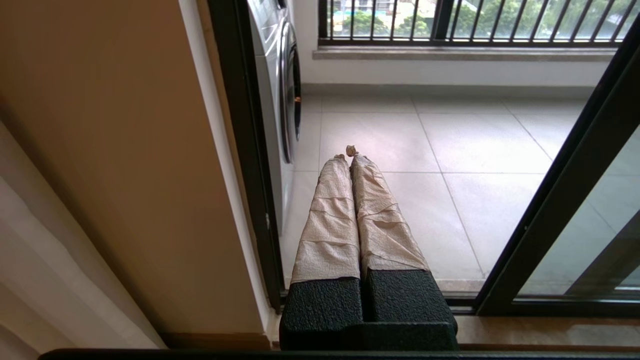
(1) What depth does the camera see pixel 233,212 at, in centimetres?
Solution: 55.0 cm
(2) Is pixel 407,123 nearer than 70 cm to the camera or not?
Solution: no
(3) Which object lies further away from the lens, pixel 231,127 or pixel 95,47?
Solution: pixel 231,127
